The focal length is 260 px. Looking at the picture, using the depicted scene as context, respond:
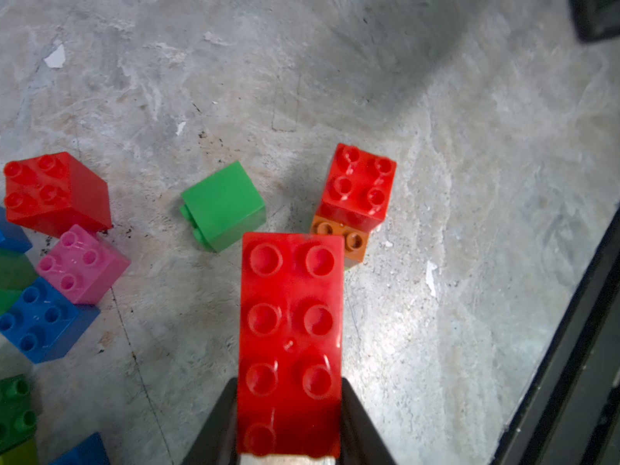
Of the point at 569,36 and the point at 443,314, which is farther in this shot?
the point at 569,36

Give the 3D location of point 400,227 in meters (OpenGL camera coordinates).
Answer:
(0.063, 0.003, -0.192)

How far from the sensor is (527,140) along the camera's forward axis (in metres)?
0.228

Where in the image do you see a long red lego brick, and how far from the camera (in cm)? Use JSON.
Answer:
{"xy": [290, 322], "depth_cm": 8.0}

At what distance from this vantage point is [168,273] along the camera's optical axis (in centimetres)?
15.9

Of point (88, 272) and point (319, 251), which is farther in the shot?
point (88, 272)

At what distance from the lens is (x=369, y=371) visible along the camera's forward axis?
166mm

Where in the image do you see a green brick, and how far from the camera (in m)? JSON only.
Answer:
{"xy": [224, 205], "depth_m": 0.142}

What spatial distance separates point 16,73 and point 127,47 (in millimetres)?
81

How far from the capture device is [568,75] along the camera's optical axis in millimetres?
252

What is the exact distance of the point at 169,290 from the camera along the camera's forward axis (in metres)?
0.157

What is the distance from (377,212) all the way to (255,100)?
0.442 ft

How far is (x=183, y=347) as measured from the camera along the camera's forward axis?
0.492ft

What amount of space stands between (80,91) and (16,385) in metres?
0.183

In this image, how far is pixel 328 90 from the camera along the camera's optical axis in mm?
212

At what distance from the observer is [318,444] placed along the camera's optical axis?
77 mm

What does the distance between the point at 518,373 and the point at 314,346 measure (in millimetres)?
173

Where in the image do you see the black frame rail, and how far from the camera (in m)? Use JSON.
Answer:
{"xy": [581, 342], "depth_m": 0.191}

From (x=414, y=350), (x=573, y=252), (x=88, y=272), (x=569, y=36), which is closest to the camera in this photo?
(x=88, y=272)

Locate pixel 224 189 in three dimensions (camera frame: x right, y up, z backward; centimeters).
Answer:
(-4.9, 2.3, -14.5)
